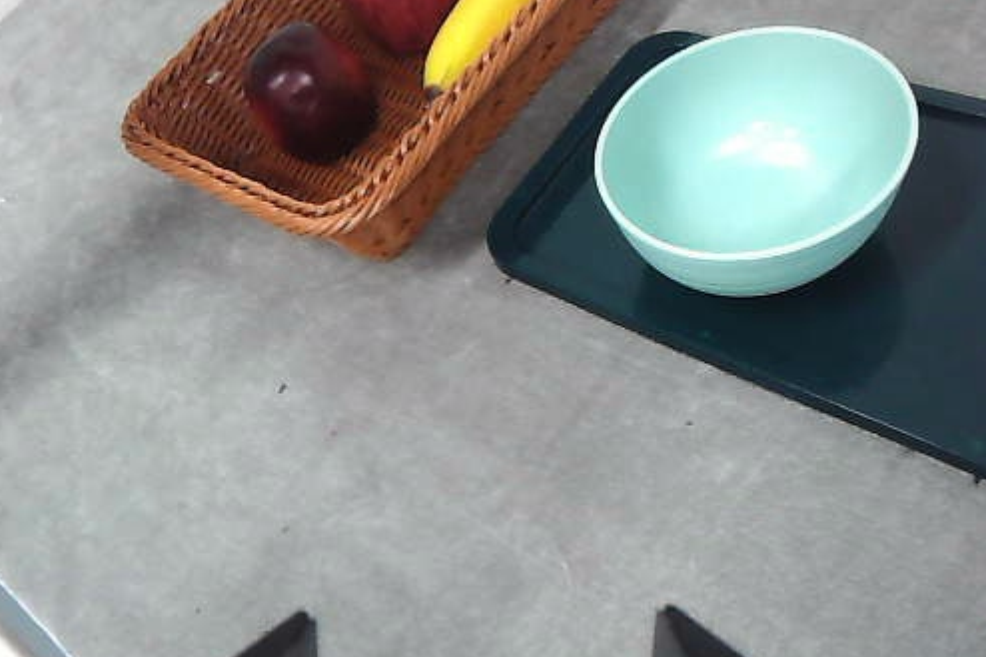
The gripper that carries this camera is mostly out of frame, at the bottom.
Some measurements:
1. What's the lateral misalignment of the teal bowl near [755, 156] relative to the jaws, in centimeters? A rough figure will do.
right by 12 centimeters
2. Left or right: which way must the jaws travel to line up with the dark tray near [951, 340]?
right
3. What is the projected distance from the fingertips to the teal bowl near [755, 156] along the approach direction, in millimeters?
315 millimeters
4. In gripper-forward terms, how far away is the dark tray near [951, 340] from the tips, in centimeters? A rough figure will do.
23 centimeters
